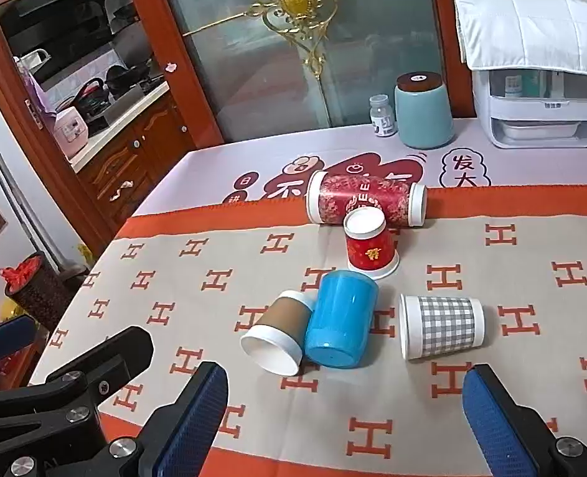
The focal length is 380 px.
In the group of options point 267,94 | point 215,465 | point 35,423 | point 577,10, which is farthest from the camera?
point 267,94

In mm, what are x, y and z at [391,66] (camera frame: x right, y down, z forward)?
(233, -439, 876)

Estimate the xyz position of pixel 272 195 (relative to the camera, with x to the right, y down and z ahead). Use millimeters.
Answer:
(-44, -90, 806)

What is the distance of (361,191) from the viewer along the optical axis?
590 mm

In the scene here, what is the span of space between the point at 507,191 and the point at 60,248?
1.99 metres

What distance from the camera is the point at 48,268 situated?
158.0 cm

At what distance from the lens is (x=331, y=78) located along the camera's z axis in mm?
945

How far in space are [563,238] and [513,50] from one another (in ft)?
1.12

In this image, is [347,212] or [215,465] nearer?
[215,465]

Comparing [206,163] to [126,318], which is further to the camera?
[206,163]

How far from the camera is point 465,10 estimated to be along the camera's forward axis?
1.809ft

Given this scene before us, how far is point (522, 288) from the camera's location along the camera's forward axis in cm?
44.7

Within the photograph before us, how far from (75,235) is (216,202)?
120.8cm

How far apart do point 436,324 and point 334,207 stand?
0.28 meters

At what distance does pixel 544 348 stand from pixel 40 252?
1985mm

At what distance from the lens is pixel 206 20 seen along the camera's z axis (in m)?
0.89

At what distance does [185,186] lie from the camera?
97.5cm

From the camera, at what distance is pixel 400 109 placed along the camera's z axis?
2.452ft

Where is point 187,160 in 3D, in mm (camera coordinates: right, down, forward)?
(-325, -237, 1117)

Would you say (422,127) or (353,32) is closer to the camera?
(422,127)

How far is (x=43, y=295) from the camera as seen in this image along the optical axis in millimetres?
1521

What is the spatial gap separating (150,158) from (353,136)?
1.54m

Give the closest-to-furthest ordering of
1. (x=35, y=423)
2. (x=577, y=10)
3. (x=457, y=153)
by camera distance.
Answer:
(x=35, y=423) → (x=577, y=10) → (x=457, y=153)
